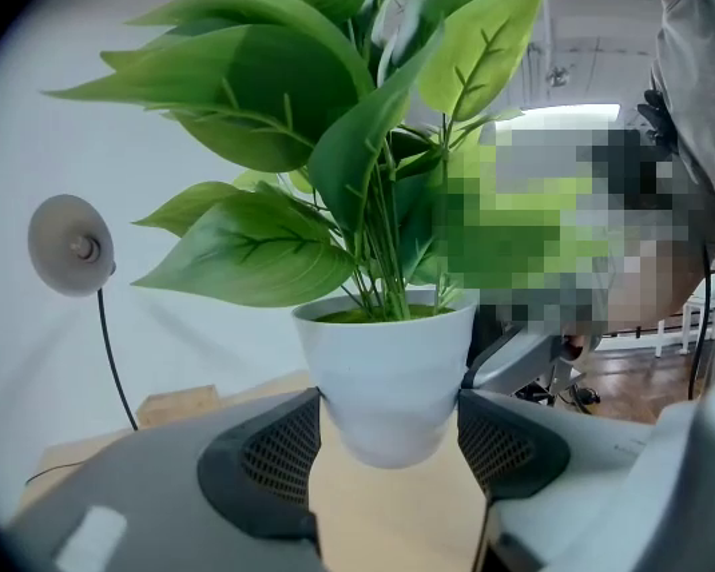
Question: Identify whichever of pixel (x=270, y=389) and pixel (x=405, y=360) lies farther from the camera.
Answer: Pixel (x=270, y=389) is deeper.

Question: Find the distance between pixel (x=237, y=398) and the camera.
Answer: About 570 mm from the camera.

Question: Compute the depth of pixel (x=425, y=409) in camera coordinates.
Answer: About 68 mm from the camera.

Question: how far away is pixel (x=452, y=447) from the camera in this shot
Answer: Approximately 293 mm.

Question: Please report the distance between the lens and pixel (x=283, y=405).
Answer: Pixel (x=283, y=405) sits about 65 mm away.

